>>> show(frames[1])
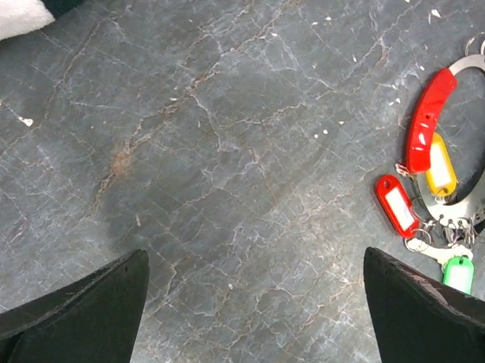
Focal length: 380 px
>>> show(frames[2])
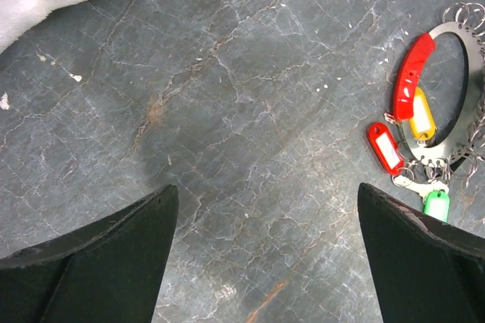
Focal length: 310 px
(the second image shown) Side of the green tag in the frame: right.
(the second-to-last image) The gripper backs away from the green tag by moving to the left.
